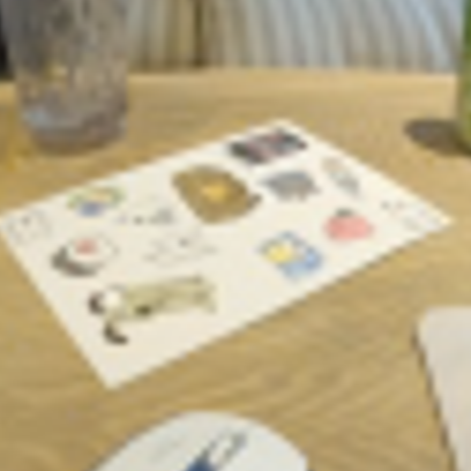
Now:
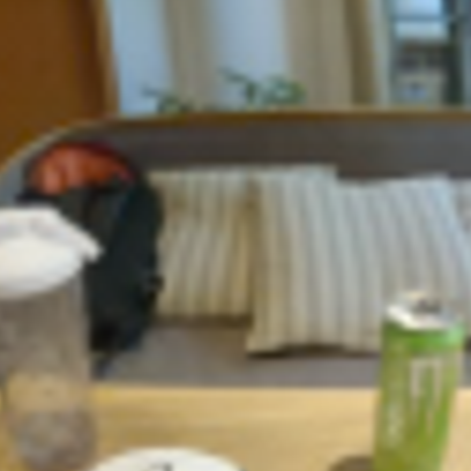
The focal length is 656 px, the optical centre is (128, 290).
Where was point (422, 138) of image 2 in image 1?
out of view
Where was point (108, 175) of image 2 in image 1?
out of view
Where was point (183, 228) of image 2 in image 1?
out of view
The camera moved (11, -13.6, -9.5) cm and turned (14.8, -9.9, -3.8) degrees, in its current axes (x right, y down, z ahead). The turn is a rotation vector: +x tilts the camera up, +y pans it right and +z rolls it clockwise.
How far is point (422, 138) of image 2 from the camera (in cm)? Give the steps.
In image 1: out of view, so can't triangulate
Depth ≈ 136.6 cm
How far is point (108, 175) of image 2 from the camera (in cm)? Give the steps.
In image 1: out of view, so can't triangulate
Depth ≈ 157.4 cm
